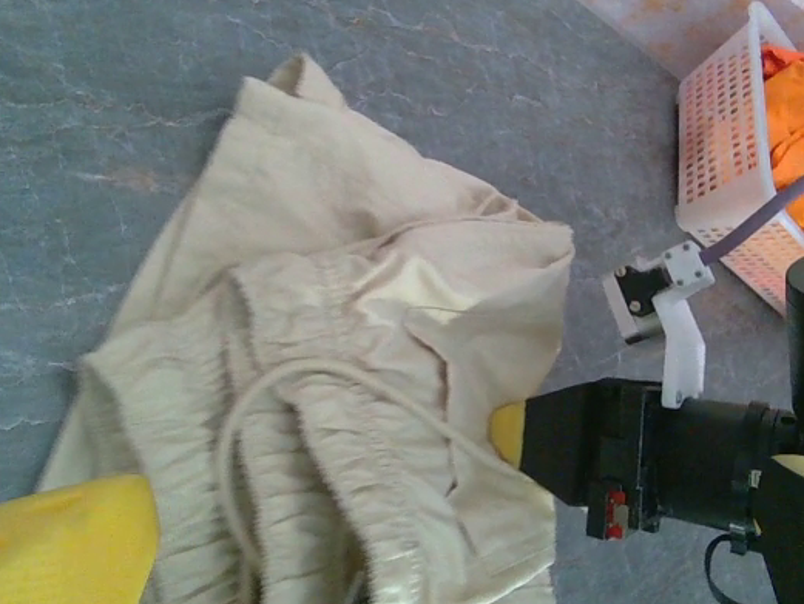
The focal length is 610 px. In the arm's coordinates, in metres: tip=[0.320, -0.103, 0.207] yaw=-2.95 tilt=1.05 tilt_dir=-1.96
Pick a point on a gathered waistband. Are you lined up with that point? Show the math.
Gathered waistband: pixel (329, 464)
Going straight down, the gripper lands at: (106, 490)
Error right in the image ≈ 0.068 m
Error up in the image ≈ 0.010 m
Image right, in the arm's axes = (cos(yaw), sin(yaw)) = (cos(-2.95), sin(-2.95)) = (-0.982, -0.190)
Image up, in the arm's axes = (-sin(yaw), cos(yaw)) = (0.190, -0.982)
Move = error right * image right + error up * image up = 0.068 * (-0.982, -0.190) + 0.010 * (0.190, -0.982) = (-0.065, -0.023) m
Target = tip + move = (0.320, -0.103) + (-0.065, -0.023) = (0.255, -0.126) m
Length of the move = sqrt((-0.065)^2 + (-0.023)^2) = 0.069 m
Lined up (within 0.02 m)? 0.069 >= 0.02, so no
